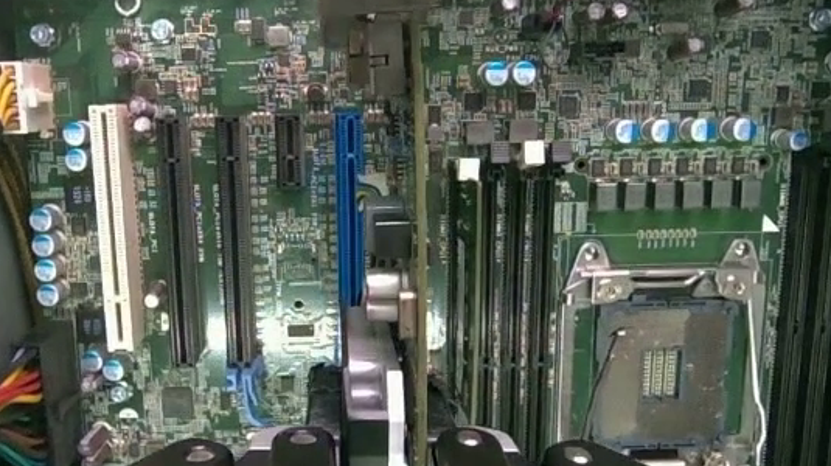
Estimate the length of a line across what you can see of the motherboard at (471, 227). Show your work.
Physical size ≈ 26.8 cm
Endpoints: (40, 246), (786, 214)
Size in the image = √((786 − 40)² + (246 − 214)²) = 747 px
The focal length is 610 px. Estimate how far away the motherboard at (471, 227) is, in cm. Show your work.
Depth = focal length × physical size ÷ size in the image = 610 × 26.8 ÷ 747 = 21.9 cm
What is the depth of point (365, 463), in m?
0.114
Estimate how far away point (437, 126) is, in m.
0.214
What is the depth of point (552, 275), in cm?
22.2
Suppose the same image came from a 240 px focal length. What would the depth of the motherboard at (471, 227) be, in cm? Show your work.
Depth = focal length × physical size ÷ size in the image = 240 × 26.8 ÷ 747 = 8.6 cm
